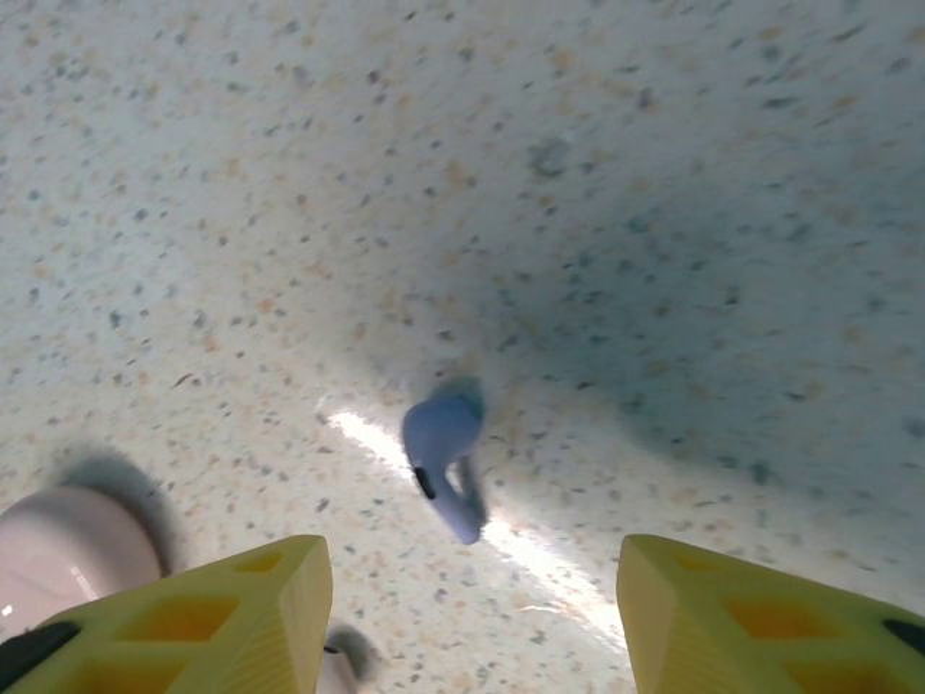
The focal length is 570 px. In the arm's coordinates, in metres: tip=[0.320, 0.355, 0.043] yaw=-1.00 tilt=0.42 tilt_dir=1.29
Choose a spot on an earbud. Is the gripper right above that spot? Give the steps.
Earbud: at (441, 427)
Going straight down, the gripper lands at: (513, 492)
Error right in the picture ≈ -0.014 m
Error up in the picture ≈ 0.016 m
Picture right, in the arm's axes = (cos(yaw), sin(yaw)) = (cos(-1.00), sin(-1.00)) = (0.540, -0.841)
Picture up, in the arm's axes = (-sin(yaw), cos(yaw)) = (0.841, 0.540)
Move = error right × picture right + error up × picture up = -0.014 × (0.540, -0.841) + 0.016 × (0.841, 0.540) = (0.006, 0.020) m
Target = tip + move = (0.320, 0.355) + (0.006, 0.020) = (0.326, 0.375) m
Length of the move = √(0.006² + 0.020²) = 0.021 m
Lined up (within 0.02 m)? 0.021 ≥ 0.02, so no
